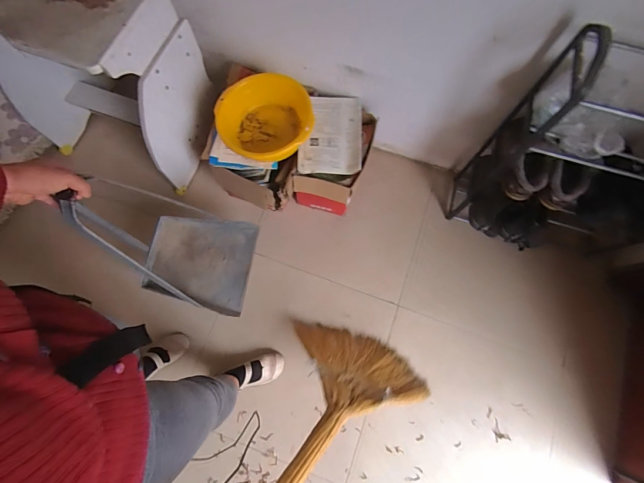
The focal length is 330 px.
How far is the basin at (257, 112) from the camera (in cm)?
108.2
